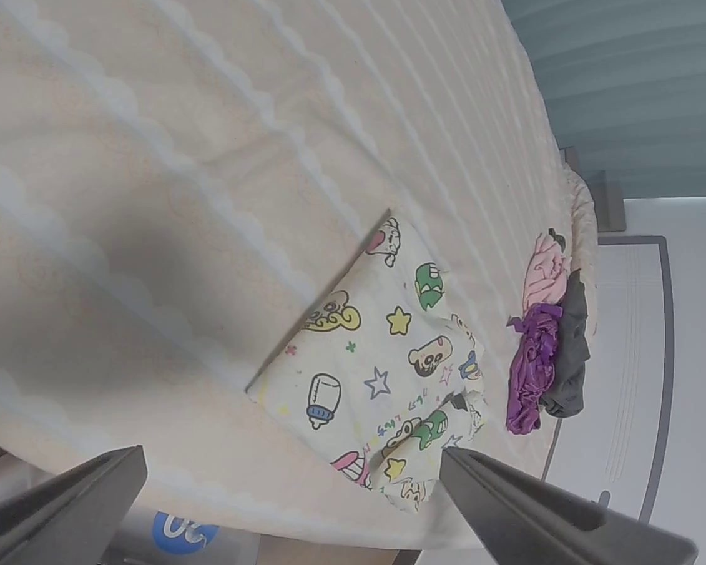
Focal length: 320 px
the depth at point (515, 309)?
~0.615m
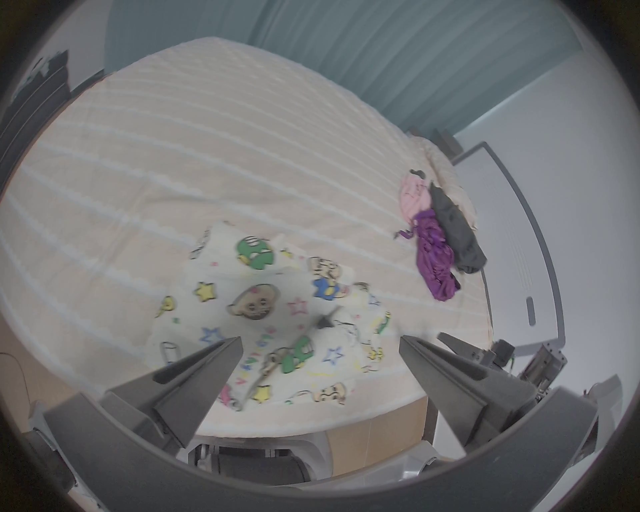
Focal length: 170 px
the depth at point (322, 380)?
~0.186m
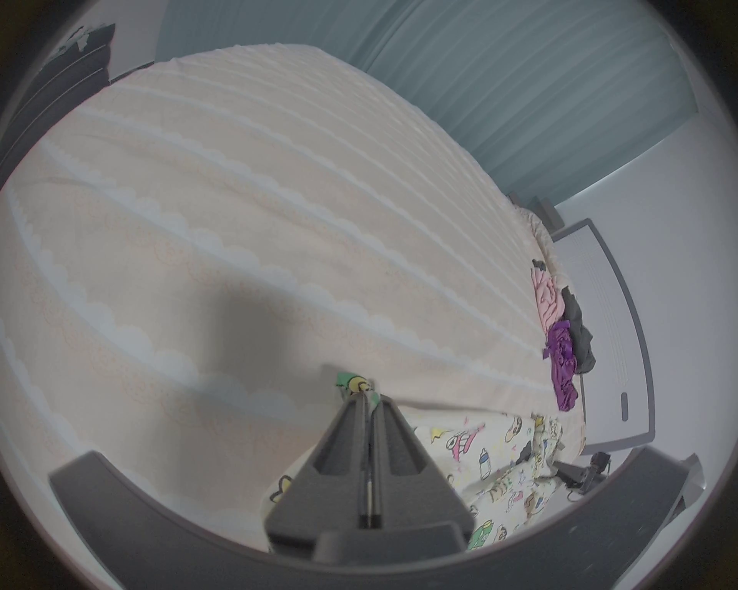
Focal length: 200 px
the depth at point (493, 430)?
~0.173m
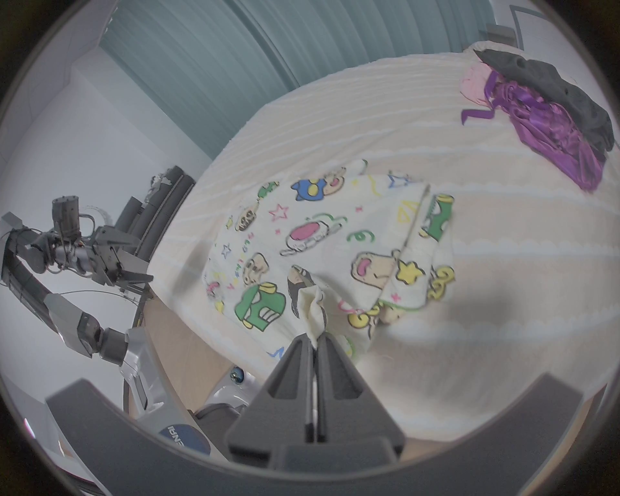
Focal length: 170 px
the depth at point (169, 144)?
~1.479m
